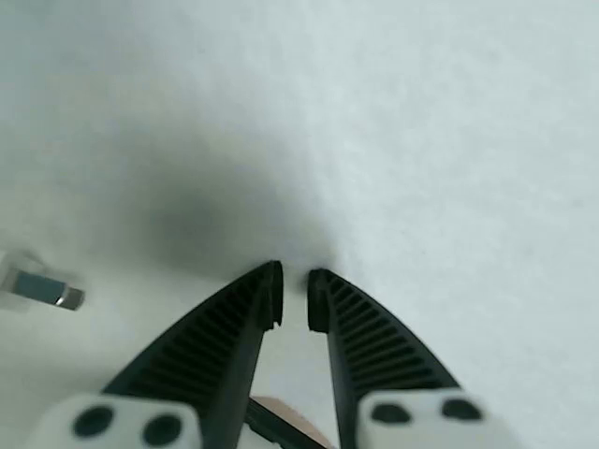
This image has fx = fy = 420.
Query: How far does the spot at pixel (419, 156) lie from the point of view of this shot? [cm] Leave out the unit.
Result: 10.0
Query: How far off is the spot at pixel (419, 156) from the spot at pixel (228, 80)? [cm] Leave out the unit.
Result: 4.7
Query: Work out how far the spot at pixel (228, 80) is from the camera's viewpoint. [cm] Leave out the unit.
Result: 9.3
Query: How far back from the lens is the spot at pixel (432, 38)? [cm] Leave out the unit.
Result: 8.7
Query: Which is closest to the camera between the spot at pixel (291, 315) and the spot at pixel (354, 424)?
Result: spot at pixel (354, 424)
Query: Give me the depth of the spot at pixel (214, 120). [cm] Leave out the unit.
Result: 9.8
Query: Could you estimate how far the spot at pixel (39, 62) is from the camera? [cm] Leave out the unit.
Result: 9.4
